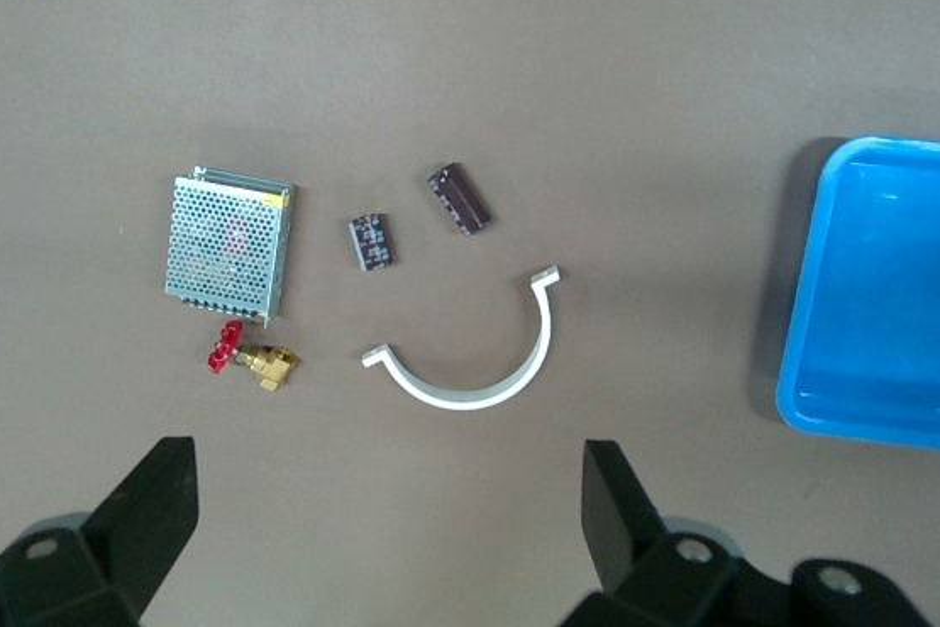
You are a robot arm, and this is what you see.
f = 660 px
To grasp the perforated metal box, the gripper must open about ten centimetres.
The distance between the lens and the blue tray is fifty-nine centimetres.
